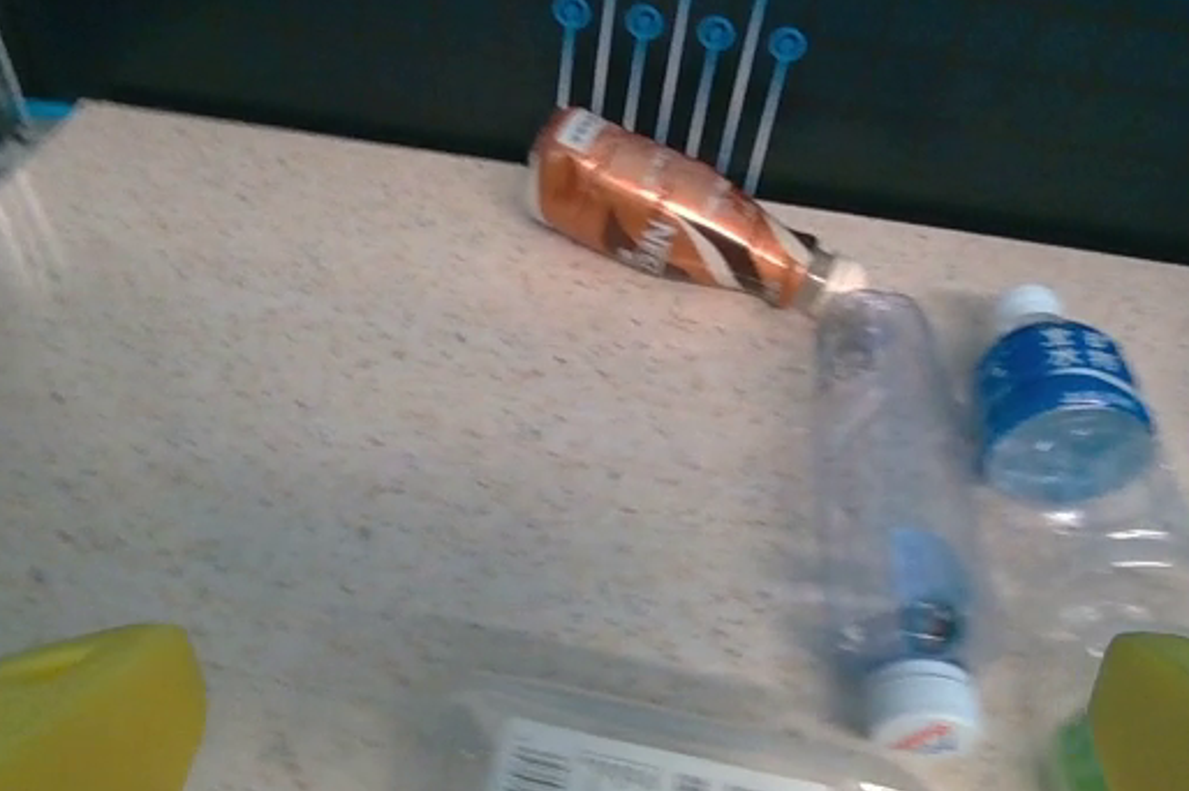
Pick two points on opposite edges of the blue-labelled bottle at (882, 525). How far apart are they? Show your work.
Real span: about 5.3 cm
Opposite edges: (823, 535), (971, 511)
Span in the image = sqrt((971 - 823)^2 + (535 - 511)^2) = 150 px
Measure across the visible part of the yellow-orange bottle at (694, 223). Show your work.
Real span: about 5.1 cm
Opposite edges: (671, 276), (716, 175)
Span in the image = sqrt((716 - 671)^2 + (276 - 175)^2) = 111 px
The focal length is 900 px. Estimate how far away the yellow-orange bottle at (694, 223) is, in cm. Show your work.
Distance from the camera = focal length * real span / span in the image = 900 * 5.1 / 111 = 41.4 cm
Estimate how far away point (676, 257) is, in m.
0.417
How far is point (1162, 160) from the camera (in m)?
0.491
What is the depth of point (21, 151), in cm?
45.9
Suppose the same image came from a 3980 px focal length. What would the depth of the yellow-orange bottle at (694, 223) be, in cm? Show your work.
Distance from the camera = focal length * real span / span in the image = 3980 * 5.1 / 111 = 182.9 cm
